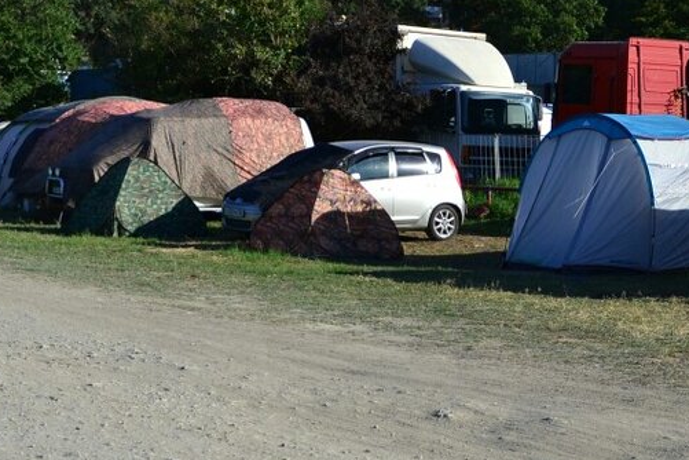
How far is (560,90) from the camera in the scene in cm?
2872

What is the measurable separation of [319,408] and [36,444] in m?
2.05

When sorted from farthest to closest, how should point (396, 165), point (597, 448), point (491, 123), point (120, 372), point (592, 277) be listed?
point (491, 123)
point (396, 165)
point (592, 277)
point (120, 372)
point (597, 448)

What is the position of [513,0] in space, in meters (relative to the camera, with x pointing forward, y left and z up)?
(56.07, -6.49, 8.78)

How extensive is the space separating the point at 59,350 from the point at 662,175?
979 cm

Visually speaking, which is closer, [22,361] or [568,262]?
[22,361]

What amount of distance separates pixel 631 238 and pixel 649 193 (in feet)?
2.01

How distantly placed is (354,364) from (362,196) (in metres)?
9.43

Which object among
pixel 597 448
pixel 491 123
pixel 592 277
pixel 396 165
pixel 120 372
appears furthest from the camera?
pixel 491 123

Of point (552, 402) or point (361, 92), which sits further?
point (361, 92)

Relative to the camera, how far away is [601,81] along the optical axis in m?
27.8

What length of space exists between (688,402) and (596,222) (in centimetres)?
874

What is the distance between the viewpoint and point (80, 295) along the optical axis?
15.3 metres

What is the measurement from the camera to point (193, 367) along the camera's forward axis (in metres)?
10.8

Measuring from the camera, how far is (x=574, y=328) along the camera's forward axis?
13.6 m

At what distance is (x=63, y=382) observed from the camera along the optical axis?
10002 mm

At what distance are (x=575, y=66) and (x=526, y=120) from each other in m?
1.45

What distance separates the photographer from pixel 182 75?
33.9m

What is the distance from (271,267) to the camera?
18.4 m

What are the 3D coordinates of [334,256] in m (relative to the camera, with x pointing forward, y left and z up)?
(20.12, 0.13, -0.36)

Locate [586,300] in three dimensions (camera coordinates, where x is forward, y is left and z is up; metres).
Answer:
(15.73, -2.56, -0.74)

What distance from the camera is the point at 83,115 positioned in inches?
1063

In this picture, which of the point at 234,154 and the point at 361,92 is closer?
the point at 234,154
